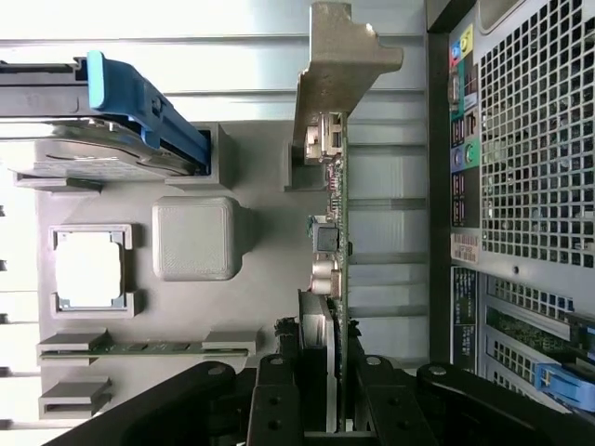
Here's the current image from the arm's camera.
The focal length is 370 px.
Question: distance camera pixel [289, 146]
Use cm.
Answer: 22.2 centimeters

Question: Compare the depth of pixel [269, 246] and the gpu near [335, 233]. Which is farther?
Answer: Pixel [269, 246]

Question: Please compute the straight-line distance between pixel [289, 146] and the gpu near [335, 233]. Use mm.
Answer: 101 millimeters

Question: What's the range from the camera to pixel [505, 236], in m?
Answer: 0.191 meters

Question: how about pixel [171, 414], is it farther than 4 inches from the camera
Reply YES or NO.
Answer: NO

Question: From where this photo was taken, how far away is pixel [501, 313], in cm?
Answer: 22.5 centimeters

